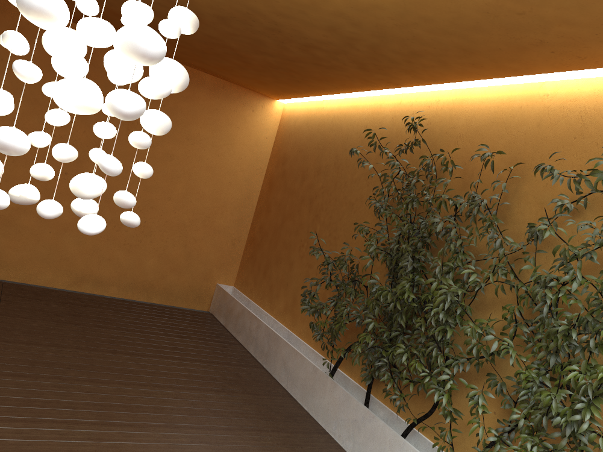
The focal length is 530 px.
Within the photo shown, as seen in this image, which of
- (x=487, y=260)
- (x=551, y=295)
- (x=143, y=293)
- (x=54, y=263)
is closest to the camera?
(x=551, y=295)

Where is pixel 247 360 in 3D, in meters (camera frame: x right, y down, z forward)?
(-0.57, 1.41, 5.64)

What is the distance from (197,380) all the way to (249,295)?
222cm

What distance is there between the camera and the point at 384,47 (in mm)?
3850

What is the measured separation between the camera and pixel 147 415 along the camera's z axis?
3.80 metres

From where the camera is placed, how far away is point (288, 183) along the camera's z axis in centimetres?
660

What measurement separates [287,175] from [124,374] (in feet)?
10.6

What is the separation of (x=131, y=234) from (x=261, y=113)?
90.7 inches

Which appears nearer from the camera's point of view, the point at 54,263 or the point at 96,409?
the point at 96,409

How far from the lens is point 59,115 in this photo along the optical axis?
5.98 ft

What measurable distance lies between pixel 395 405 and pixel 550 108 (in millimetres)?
2245

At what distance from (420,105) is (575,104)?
154cm

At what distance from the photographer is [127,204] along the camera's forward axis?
1.83 m

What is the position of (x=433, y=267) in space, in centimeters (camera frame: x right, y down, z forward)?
(87, 27, 351)

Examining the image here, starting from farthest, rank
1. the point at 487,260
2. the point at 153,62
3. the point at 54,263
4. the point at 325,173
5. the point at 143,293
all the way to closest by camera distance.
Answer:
the point at 143,293 > the point at 54,263 > the point at 325,173 > the point at 487,260 > the point at 153,62

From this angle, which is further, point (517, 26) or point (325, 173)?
point (325, 173)

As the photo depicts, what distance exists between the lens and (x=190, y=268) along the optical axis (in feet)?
23.1

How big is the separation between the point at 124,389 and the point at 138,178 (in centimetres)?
311

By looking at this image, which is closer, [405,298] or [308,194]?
[405,298]

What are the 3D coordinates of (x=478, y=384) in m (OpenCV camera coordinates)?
(1.17, 1.05, 3.52)

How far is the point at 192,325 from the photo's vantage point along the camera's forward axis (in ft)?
20.9

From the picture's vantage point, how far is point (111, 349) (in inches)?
191

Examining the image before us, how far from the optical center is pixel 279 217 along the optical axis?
21.7 ft
